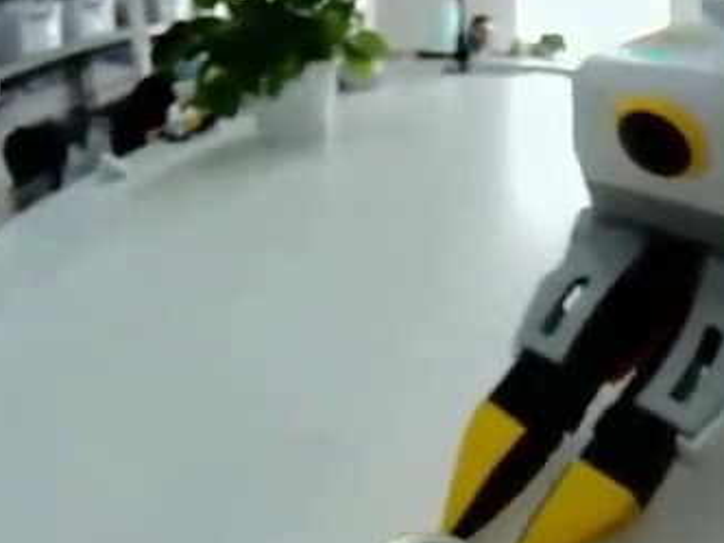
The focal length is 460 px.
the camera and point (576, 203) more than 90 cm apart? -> No
